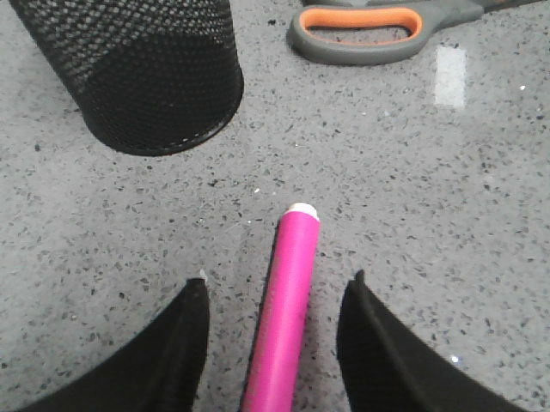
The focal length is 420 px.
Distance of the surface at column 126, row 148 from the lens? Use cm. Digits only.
19.8
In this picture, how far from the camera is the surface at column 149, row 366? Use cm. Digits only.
7.1
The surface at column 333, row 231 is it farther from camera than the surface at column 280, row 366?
Yep
